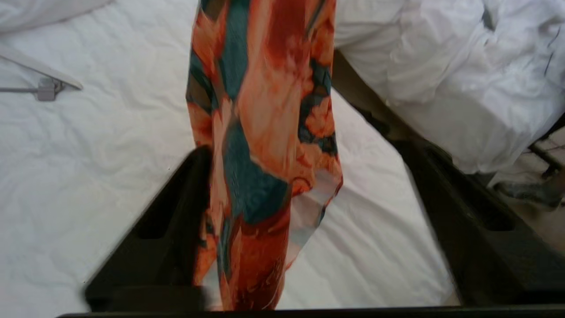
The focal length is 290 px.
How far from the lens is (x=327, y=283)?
0.506 m

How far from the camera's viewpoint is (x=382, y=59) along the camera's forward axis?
105.0 cm

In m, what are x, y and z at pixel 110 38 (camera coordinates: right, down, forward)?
(-0.425, -0.304, 0.694)

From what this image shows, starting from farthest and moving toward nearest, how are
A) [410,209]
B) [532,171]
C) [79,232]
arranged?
[532,171] > [410,209] > [79,232]

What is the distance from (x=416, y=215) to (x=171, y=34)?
740 millimetres

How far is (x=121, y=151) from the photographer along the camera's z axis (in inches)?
22.08

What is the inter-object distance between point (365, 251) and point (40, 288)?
1.776ft

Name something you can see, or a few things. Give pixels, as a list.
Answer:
- shirt (265, 110)

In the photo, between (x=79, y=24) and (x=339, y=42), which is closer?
(x=79, y=24)

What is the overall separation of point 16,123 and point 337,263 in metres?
0.673

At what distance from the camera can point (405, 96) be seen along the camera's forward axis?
1.003 metres

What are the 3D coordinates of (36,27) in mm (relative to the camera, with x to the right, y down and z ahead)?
(-570, -311, 654)

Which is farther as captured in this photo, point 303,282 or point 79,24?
point 79,24

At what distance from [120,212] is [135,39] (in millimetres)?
454

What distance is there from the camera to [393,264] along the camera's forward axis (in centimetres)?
55.2

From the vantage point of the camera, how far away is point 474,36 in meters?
0.894

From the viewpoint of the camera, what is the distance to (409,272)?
0.550 meters

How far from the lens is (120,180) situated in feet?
1.749
